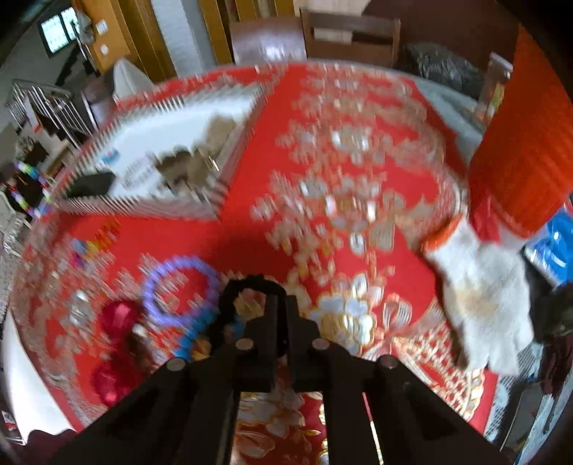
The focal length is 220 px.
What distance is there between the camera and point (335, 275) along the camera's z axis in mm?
162

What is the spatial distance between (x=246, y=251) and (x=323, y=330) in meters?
0.087

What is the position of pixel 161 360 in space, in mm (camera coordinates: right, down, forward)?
(-93, 94, 143)

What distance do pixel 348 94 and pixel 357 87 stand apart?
47mm

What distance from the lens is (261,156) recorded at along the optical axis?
235mm

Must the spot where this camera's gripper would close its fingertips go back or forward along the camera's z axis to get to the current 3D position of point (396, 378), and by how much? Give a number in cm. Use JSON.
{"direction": "back", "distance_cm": 7.3}

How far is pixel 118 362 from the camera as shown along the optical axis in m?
0.121

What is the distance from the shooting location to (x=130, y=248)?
0.199m

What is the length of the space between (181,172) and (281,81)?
33.1 cm

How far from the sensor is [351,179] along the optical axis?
20.4 centimetres

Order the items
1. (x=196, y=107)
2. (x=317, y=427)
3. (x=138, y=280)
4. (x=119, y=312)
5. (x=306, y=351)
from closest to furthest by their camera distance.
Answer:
(x=306, y=351)
(x=317, y=427)
(x=119, y=312)
(x=138, y=280)
(x=196, y=107)

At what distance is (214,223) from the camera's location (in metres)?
0.198

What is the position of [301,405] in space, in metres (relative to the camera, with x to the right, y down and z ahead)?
(0.017, 0.109, 0.120)

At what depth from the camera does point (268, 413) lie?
0.390 ft

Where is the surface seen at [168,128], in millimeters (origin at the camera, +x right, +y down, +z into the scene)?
(-186, -201, 307)

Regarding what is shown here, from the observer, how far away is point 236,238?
0.615 ft

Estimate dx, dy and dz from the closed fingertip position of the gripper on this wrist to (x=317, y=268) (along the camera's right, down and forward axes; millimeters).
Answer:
(30, -19, 37)

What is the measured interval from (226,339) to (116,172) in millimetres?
323

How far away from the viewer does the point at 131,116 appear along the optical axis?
322 millimetres

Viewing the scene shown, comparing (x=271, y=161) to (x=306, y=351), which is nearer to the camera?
(x=306, y=351)

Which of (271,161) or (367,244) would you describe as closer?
(367,244)

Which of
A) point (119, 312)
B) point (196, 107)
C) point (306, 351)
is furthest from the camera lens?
point (196, 107)

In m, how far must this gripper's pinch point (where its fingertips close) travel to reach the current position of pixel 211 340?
0.063

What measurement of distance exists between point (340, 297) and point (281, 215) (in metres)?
0.087

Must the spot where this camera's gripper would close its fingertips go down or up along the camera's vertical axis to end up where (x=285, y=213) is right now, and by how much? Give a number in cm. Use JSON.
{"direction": "up", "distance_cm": 6.4}

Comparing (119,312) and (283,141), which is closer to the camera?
(119,312)

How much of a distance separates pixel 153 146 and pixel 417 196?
37.1cm
